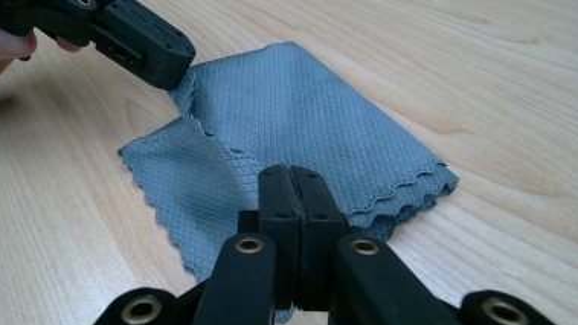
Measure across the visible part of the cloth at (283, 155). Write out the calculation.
Actual size ~ 12.0 cm
Edges: (166, 225), (372, 103)
Size in pixels = sqrt((372 - 166)**2 + (225 - 103)**2) = 239 px
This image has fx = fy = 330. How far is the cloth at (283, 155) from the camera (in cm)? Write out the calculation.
Distance = focal length * actual size / size in pixels = 330 * 12.0 / 239 = 16.6 cm
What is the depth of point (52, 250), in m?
0.16
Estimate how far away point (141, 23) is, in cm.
14.5
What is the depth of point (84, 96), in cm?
22.0
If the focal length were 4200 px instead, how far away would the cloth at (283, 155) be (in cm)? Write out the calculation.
Distance = focal length * actual size / size in pixels = 4200 * 12.0 / 239 = 210.9 cm
